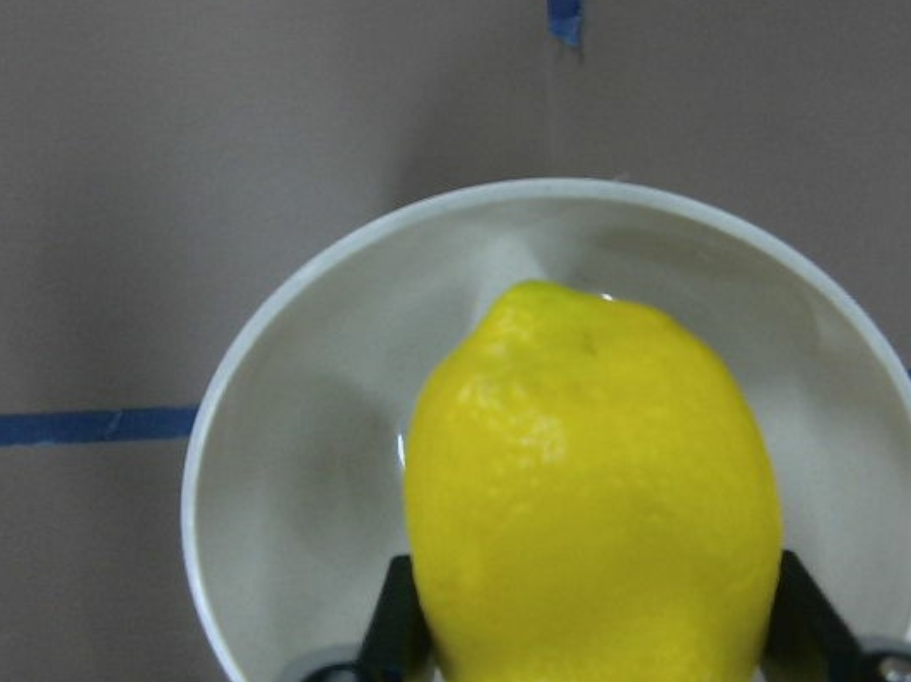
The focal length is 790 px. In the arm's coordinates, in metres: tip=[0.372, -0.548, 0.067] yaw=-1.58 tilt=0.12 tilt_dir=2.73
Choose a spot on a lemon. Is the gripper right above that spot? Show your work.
Lemon: at (592, 510)
Spot straight below the gripper: (587, 458)
Offset right in the picture ~ -0.001 m
Offset up in the picture ~ 0.036 m (measured in the arm's xy plane; from this camera angle, the point appears below the landing spot)
Picture right, in the arm's axes = (cos(yaw), sin(yaw)) = (cos(-1.58), sin(-1.58)) = (-0.009, -1.000)
Picture up, in the arm's axes = (-sin(yaw), cos(yaw)) = (1.000, -0.009)
Move = offset right * picture right + offset up * picture up = -0.001 * (-0.009, -1.000) + 0.036 * (1.000, -0.009) = (0.036, 0.001) m
New position = tip + move = (0.372, -0.548) + (0.036, 0.001) = (0.408, -0.547) m
Length of the move = sqrt(0.036**2 + 0.001**2) = 0.036 m
Lined up (within 0.02 m)? 0.036 >= 0.02, so no
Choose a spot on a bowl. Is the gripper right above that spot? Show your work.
Bowl: at (293, 522)
Spot straight below the gripper: (587, 458)
Offset right in the picture ~ -0.071 m
Offset up in the picture ~ 0.002 m
Picture right, in the arm's axes = (cos(yaw), sin(yaw)) = (cos(-1.58), sin(-1.58)) = (-0.009, -1.000)
Picture up, in the arm's axes = (-sin(yaw), cos(yaw)) = (1.000, -0.009)
Move = offset right * picture right + offset up * picture up = -0.071 * (-0.009, -1.000) + 0.002 * (1.000, -0.009) = (0.003, 0.071) m
New position = tip + move = (0.372, -0.548) + (0.003, 0.071) = (0.375, -0.477) m
Length of the move = sqrt(0.003**2 + 0.071**2) = 0.071 m
Lined up (within 0.02 m)? 0.071 >= 0.02, so no
